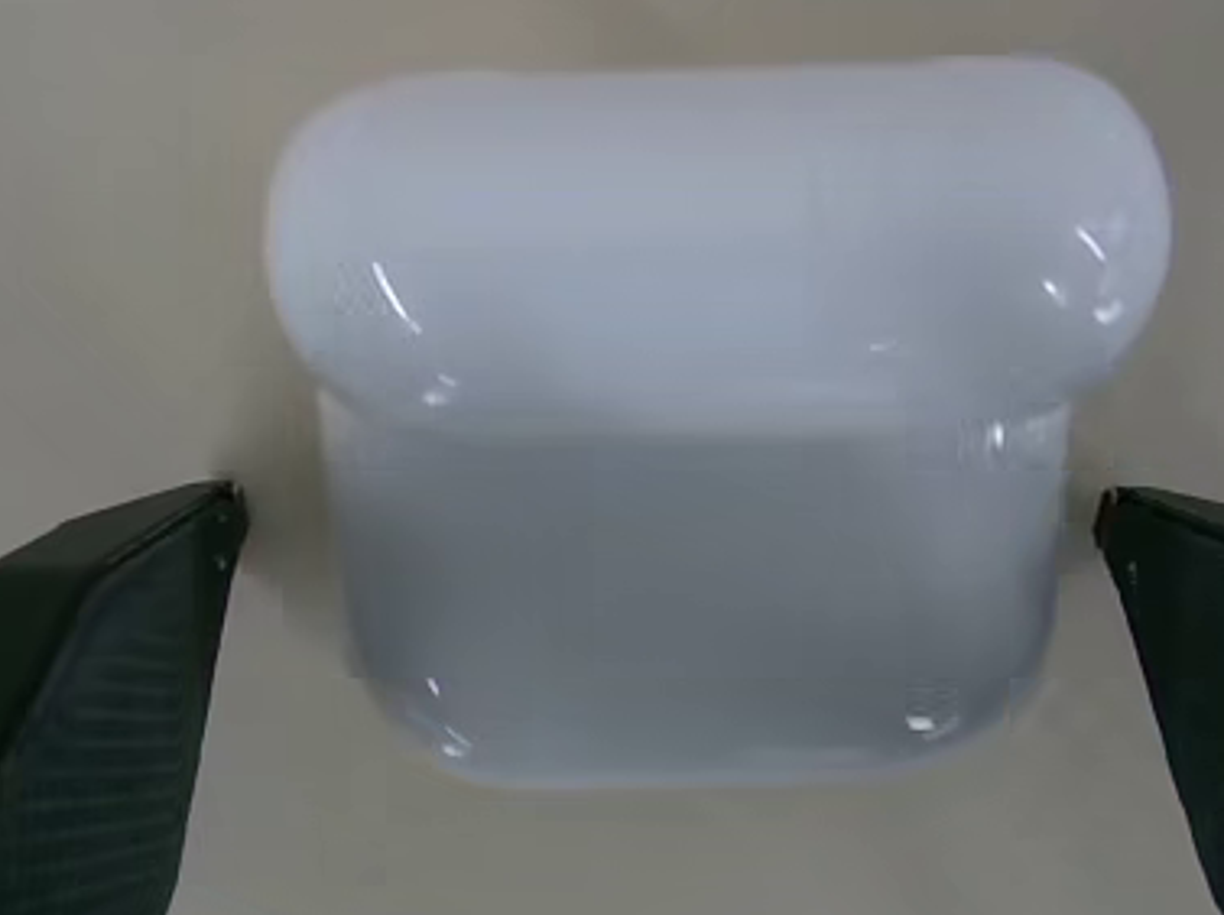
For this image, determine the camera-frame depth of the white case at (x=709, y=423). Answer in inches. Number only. 3.0
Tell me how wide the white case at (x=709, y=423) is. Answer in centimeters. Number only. 4.8
